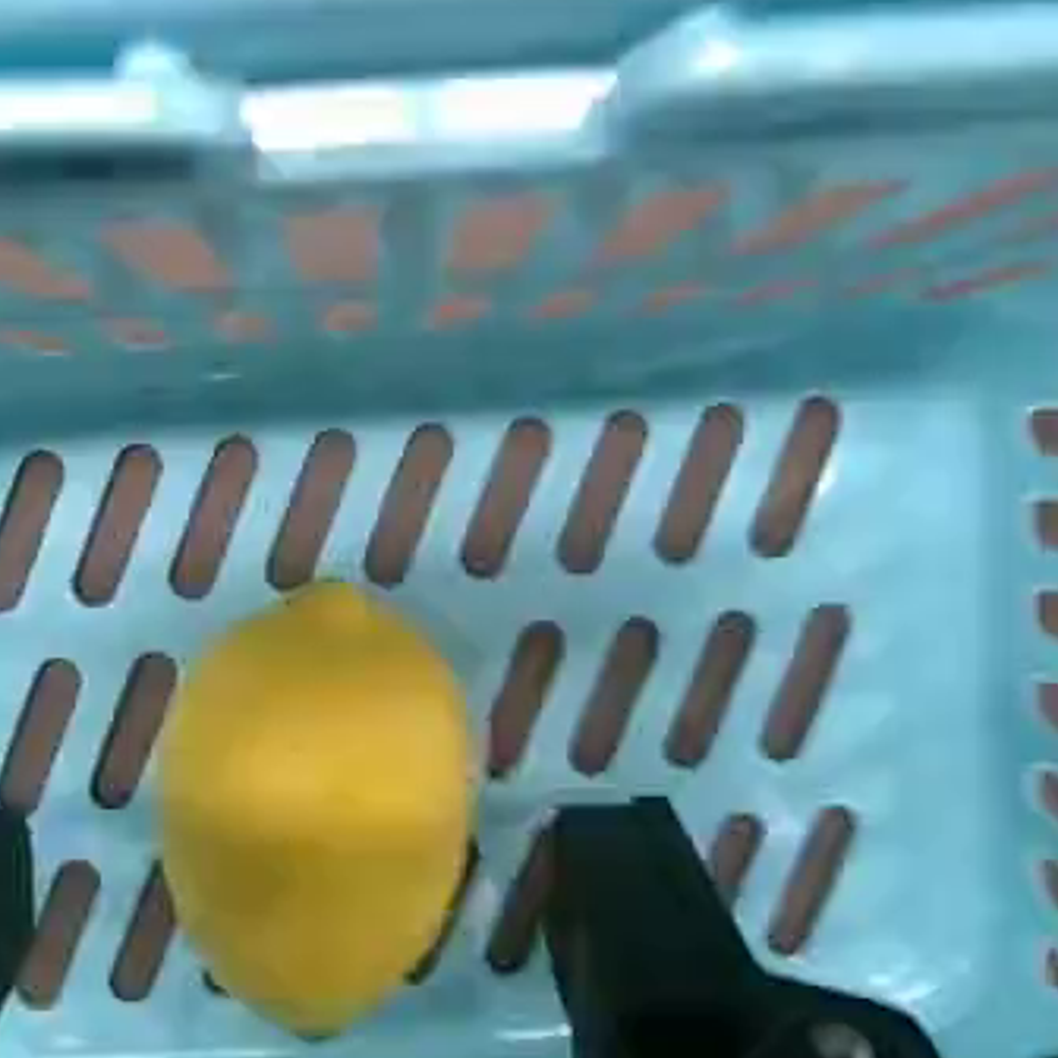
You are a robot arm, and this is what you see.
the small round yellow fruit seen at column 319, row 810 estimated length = 3 in
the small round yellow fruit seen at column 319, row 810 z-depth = 9 in
